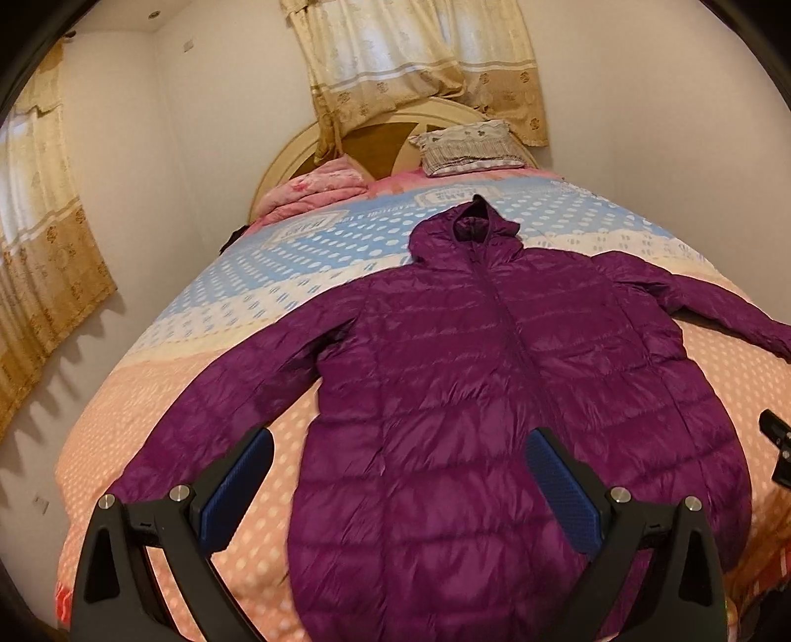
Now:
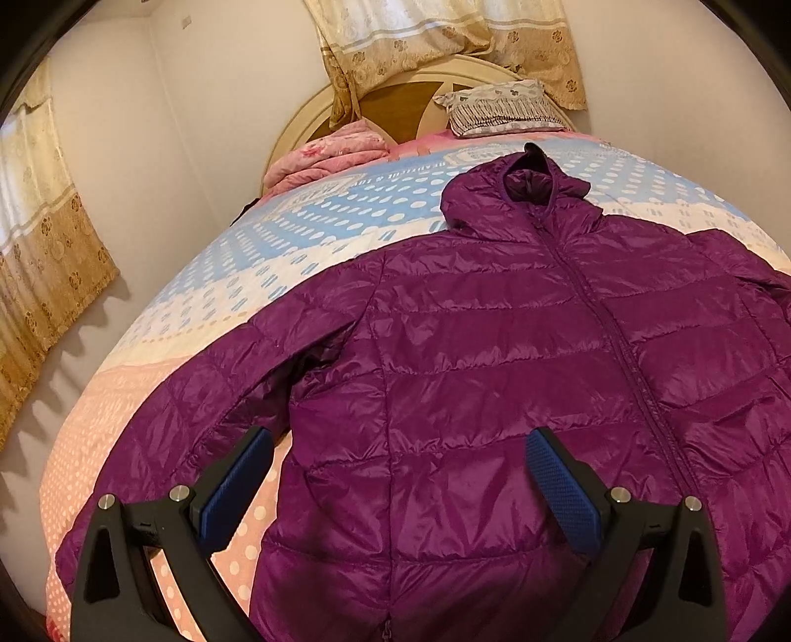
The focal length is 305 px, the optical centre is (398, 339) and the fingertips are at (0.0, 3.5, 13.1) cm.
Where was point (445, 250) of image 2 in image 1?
[409, 277]
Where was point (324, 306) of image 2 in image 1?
[335, 309]
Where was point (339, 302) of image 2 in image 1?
[345, 306]
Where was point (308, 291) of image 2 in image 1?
[322, 301]
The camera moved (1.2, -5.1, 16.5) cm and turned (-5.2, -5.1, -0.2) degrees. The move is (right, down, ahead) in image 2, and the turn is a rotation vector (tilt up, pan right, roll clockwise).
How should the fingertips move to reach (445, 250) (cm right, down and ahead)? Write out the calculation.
In image 1: (409, 277)
Lens distortion: small
Corrected for the turn = (409, 277) rotated by (5.2, 5.1, 0.2) degrees = (437, 247)
Parallax in x = 437 - 445 = -8 px, too small to triangulate
Depth by eye: about 29.4 cm
Right of the camera: about 4.6 cm
Down from the camera: about -8.9 cm
From the fingertips = (right, down, depth) - fingertips = (4.6, -8.9, 29.4) - (0.0, 3.5, 13.1) = (4.6, -12.4, 16.3) cm
If I closed now, would that point be between the fingertips? no
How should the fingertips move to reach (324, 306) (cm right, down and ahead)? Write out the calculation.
In image 1: (335, 309)
Lens distortion: small
Corrected for the turn = (335, 309) rotated by (5.2, 5.1, 0.2) degrees = (362, 281)
Parallax in x = 362 - 324 = 38 px
Pixels from centre = 362 - 398 = -36 px
Depth = (focal length * move right - pixels from centre * move ahead) / parallax = (305 * 1.2 - (-36) * 16.5) / 38 = (366 - (-594)) / 38 = 960 / 38 = 25.3 cm
Right of the camera: about -6.3 cm
Down from the camera: about -2.8 cm
From the fingertips = (right, down, depth) - fingertips = (-6.3, -2.8, 25.3) - (0.0, 3.5, 13.1) = (-6.3, -6.3, 12.2) cm
If I closed now, would that point be between the fingertips? no
